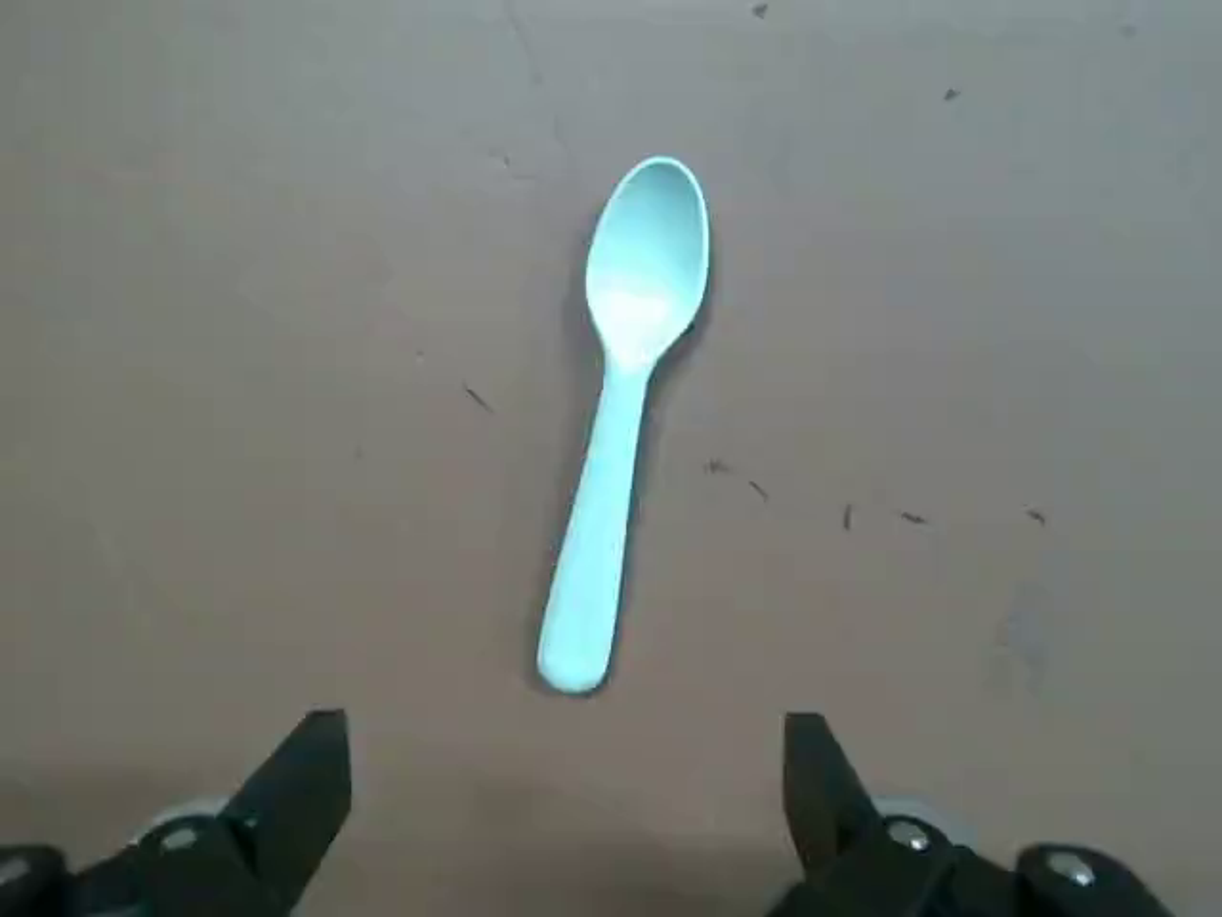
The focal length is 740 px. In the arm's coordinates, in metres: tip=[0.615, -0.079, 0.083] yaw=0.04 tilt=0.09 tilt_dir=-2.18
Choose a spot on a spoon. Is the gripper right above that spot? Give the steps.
Spoon: pixel (646, 266)
Where the gripper would land: (598, 598)
Offset right in the picture ≈ 0.014 m
Offset up in the picture ≈ 0.099 m
Picture right, in the arm's axes = (cos(yaw), sin(yaw)) = (cos(0.04), sin(0.04)) = (0.999, 0.040)
Picture up, in the arm's axes = (-sin(yaw), cos(yaw)) = (-0.040, 0.999)
Move = offset right × picture right + offset up × picture up = 0.014 × (0.999, 0.040) + 0.099 × (-0.040, 0.999) = (0.010, 0.099) m
Target = tip + move = (0.615, -0.079) + (0.010, 0.099) = (0.625, 0.020) m
Length of the move = √(0.010² + 0.099²) = 0.100 m
Lined up (within 0.02 m)? 0.100 ≥ 0.02, so no
